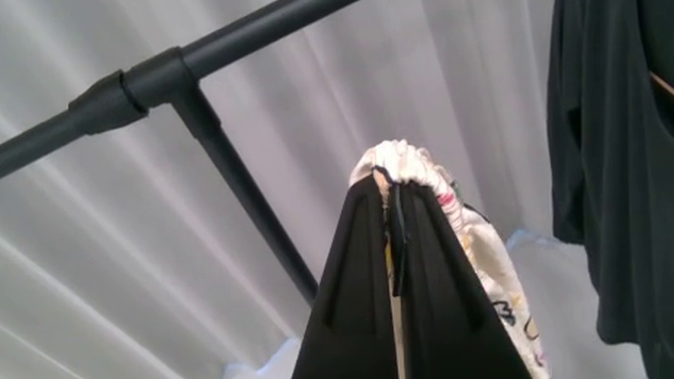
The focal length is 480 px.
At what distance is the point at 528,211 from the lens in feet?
4.708

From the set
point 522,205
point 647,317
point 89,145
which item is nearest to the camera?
point 647,317

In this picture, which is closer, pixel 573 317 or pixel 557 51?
pixel 557 51

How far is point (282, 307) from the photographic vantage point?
139.2 centimetres

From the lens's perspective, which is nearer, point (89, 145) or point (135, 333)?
point (89, 145)

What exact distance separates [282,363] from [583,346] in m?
0.877

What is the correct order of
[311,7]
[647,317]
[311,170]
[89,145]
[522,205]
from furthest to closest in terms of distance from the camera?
[522,205] → [311,170] → [89,145] → [647,317] → [311,7]

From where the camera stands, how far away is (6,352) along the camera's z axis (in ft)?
3.884

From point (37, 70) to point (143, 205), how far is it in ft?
1.178

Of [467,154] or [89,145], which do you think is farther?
[467,154]

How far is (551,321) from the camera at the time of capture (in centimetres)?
126.1

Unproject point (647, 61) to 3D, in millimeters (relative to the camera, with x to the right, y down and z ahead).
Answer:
(296, -122, 441)

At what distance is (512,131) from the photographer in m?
1.236

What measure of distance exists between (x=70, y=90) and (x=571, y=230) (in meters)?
0.931

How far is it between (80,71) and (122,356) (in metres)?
0.840

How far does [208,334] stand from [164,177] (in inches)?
22.70

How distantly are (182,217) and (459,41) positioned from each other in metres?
0.773

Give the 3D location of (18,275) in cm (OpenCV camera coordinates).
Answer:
(-73.8, 19.9, 108.4)

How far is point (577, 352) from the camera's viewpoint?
1175 mm

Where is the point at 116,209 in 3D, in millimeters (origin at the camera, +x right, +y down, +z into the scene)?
(-502, 47, 1077)

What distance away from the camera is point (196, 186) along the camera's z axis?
1.114m

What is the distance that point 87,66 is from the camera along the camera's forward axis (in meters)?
0.884

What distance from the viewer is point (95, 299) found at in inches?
46.09
